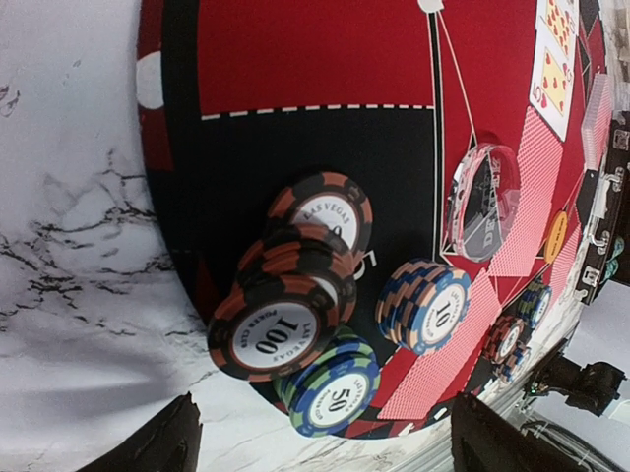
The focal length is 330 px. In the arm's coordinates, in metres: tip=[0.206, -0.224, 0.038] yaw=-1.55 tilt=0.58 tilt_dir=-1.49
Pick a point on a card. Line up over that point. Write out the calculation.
Card: at (552, 74)
Where the gripper would land: (302, 389)
Offset right in the image ≈ 0.212 m
Offset up in the image ≈ 0.123 m
Image right, in the arm's axes = (cos(yaw), sin(yaw)) = (cos(-1.55), sin(-1.55)) = (0.021, -1.000)
Image up, in the arm's axes = (-sin(yaw), cos(yaw)) = (1.000, 0.021)
Move = offset right * image right + offset up * image up = 0.212 * (0.021, -1.000) + 0.123 * (1.000, 0.021) = (0.127, -0.209) m
Target = tip + move = (0.206, -0.224) + (0.127, -0.209) = (0.333, -0.433) m
Length of the move = sqrt(0.127^2 + (-0.209)^2) = 0.245 m
Already lined up (within 0.02 m)? 0.245 >= 0.02, so no
